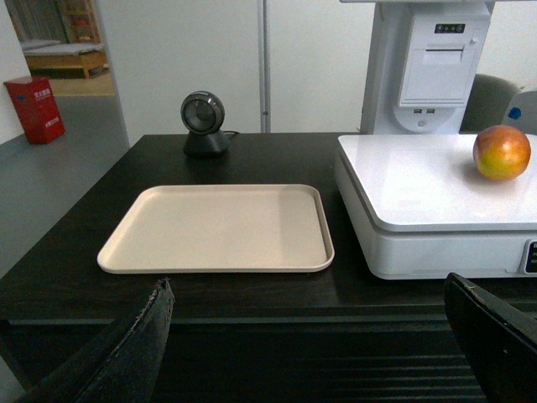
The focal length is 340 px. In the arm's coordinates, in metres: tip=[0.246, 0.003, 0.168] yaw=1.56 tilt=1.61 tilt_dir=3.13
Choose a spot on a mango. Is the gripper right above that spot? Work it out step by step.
Mango: pixel (503, 151)
Where the gripper would land: below the image
Offset right in the image ~ 0.262 m
Offset up in the image ~ 0.308 m
Image right, in the arm's axes = (cos(yaw), sin(yaw)) = (cos(1.56), sin(1.56)) = (0.011, 1.000)
Image up, in the arm's axes = (-sin(yaw), cos(yaw)) = (-1.000, 0.011)
Move = offset right * image right + offset up * image up = 0.262 * (0.011, 1.000) + 0.308 * (-1.000, 0.011) = (-0.305, 0.265) m
Target = tip + move = (0.246, 0.003) + (-0.305, 0.265) = (-0.059, 0.268) m
Distance to move = sqrt((-0.305)**2 + 0.265**2) = 0.404 m
Lined up (within 0.02 m)? 0.404 >= 0.02, so no
